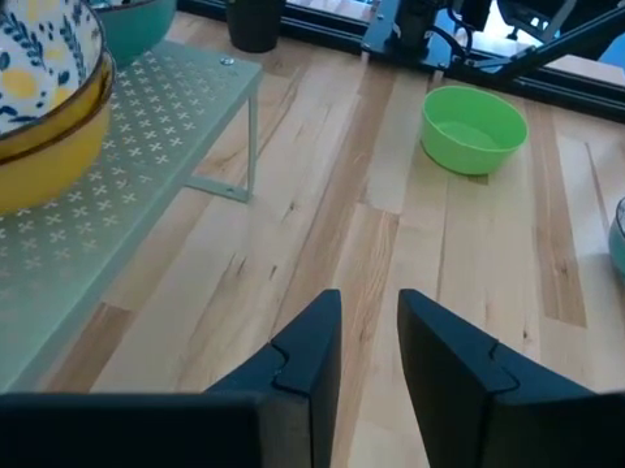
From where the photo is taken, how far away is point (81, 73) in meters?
0.19

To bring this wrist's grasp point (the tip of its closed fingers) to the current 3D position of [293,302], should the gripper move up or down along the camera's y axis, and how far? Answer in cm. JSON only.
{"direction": "down", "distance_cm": 3.5}

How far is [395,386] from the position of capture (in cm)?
30.3

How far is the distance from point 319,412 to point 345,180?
0.39m

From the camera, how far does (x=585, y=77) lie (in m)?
0.59

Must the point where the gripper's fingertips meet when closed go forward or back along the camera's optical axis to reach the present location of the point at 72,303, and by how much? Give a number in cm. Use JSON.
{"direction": "forward", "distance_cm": 6.7}

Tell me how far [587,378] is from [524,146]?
298mm

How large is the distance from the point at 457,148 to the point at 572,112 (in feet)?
0.86

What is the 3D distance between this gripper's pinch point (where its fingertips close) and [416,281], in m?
0.27

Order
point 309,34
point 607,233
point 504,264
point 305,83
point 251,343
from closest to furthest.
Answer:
point 251,343 → point 504,264 → point 607,233 → point 305,83 → point 309,34

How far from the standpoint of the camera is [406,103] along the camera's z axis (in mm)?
545

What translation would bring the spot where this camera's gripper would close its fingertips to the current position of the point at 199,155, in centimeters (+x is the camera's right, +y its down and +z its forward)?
(-8.1, -6.6, 14.0)

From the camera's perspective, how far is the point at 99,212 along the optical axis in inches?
8.13

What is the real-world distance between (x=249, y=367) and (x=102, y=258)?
0.489 ft

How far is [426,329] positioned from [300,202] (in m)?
0.34

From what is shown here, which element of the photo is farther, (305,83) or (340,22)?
(340,22)

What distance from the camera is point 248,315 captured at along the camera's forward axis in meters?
0.33

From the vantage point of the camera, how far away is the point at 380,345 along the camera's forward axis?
1.061 feet

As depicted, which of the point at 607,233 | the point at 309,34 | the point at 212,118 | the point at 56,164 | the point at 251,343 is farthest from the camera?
the point at 309,34

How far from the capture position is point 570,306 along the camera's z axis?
361 millimetres

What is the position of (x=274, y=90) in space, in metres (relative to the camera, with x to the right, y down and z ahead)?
(-0.048, -0.180, 0.533)

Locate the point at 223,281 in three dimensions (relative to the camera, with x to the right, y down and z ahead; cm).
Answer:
(-7.2, 3.9, 34.8)

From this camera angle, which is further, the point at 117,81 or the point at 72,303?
the point at 117,81

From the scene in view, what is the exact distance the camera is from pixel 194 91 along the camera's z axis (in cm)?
27.8

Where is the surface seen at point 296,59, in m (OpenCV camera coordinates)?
(-0.022, -0.244, 0.589)

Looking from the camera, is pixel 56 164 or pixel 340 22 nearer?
pixel 56 164

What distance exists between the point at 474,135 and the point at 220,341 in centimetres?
38.6
